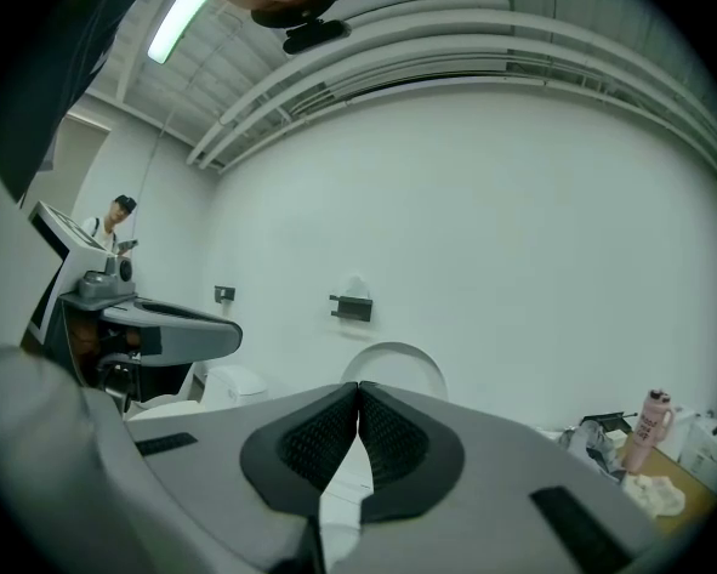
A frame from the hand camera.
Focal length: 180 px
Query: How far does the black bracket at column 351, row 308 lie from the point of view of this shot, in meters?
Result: 0.81
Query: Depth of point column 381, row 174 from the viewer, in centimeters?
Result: 90
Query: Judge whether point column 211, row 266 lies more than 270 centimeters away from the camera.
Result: nope
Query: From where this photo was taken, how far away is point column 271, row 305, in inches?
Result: 43
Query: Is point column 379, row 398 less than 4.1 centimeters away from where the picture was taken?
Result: nope
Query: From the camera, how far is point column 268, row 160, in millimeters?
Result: 1451
